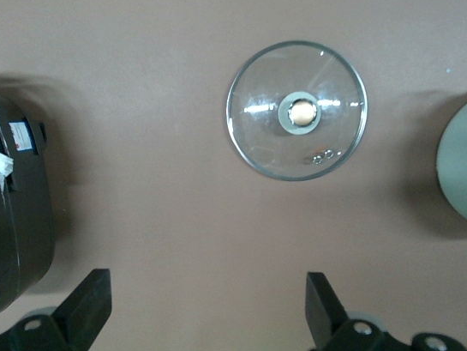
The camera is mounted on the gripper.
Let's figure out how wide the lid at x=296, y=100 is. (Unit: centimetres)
24.1 centimetres.
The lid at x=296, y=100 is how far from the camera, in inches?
21.0 inches.
